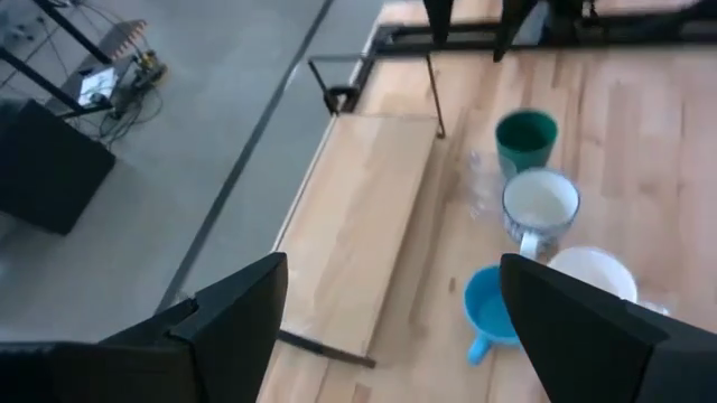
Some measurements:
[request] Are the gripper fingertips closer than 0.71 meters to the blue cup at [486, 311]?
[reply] yes
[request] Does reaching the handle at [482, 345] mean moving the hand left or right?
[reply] right
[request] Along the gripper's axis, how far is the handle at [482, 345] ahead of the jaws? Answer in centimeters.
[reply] 22.0 centimeters
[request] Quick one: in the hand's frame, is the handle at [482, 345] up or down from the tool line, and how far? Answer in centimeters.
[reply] down 22.1 centimeters
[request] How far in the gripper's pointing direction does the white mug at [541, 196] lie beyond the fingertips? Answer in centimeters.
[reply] 32.2 centimeters
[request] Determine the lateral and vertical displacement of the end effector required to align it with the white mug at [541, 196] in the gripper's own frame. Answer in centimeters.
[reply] right 20.8 centimeters, down 8.5 centimeters
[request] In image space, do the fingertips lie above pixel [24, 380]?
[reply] yes
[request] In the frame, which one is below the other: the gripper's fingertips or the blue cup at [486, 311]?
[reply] the blue cup at [486, 311]
